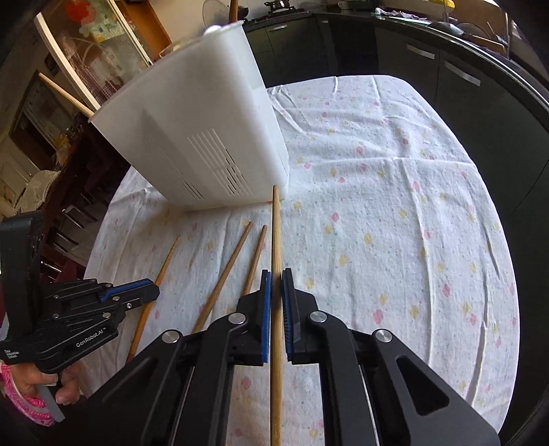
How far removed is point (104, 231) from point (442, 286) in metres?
0.48

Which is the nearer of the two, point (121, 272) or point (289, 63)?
point (121, 272)

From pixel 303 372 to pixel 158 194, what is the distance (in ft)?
0.95

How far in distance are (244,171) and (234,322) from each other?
0.12 meters

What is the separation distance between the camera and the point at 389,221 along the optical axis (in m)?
0.16

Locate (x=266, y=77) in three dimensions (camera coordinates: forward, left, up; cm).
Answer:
(144.0, 5.1, 124.4)

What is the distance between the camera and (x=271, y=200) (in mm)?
204

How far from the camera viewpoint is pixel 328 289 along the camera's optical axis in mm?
150

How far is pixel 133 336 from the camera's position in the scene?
0.571 ft

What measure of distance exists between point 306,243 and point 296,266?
0.070 ft

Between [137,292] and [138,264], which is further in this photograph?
[138,264]

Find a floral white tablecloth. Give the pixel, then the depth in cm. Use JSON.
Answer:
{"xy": [394, 222], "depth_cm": 15.7}

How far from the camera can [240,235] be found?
19.6cm

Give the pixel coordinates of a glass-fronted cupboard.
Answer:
(95, 51)

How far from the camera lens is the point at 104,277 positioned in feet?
0.78

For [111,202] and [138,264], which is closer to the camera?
[138,264]

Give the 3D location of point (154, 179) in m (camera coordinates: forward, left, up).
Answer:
(0.184, 0.118, 0.047)

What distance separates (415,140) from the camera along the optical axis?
0.19m

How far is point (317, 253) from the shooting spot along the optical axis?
0.548ft
